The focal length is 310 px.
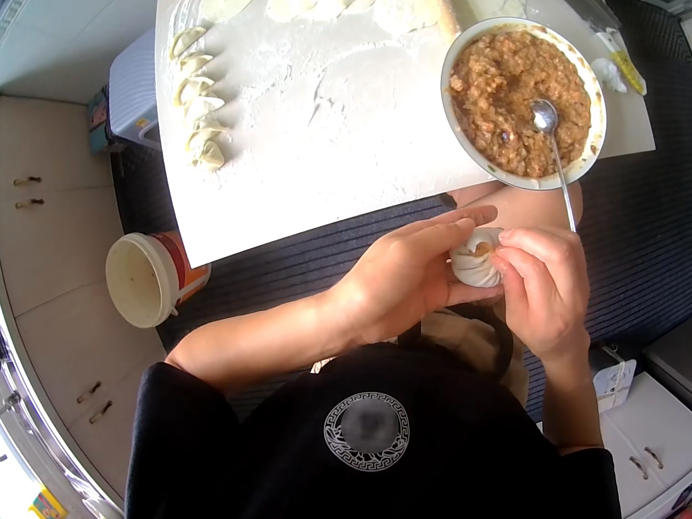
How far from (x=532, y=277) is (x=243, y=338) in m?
0.227

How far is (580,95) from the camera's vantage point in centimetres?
26.9

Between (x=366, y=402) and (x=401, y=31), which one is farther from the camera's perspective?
(x=401, y=31)

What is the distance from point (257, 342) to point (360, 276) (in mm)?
105

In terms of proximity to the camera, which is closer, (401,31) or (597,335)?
(401,31)

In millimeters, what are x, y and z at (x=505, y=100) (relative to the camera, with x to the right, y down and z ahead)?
(183, -192, 300)

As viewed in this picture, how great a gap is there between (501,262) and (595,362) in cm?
135.9

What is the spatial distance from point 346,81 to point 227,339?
1.100 feet

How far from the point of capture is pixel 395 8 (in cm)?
32.7

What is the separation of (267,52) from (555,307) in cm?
46.2

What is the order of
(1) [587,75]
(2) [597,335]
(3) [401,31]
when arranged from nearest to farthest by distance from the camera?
(1) [587,75] < (3) [401,31] < (2) [597,335]

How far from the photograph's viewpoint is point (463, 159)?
36.6 cm

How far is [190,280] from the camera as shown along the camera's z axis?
39.40 inches

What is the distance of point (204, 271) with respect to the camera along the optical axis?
3.567ft

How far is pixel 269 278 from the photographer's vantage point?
1175 millimetres

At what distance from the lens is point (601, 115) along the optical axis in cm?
26.0

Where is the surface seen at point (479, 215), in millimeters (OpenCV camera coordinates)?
(107, -36, 234)

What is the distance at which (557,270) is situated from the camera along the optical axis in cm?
16.6

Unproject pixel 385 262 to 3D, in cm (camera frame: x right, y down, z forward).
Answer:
(2.5, 0.2, 19.5)

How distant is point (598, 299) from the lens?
1.007m

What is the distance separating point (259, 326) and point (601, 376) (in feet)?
3.916

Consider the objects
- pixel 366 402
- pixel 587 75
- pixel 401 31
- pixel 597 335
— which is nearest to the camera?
pixel 366 402
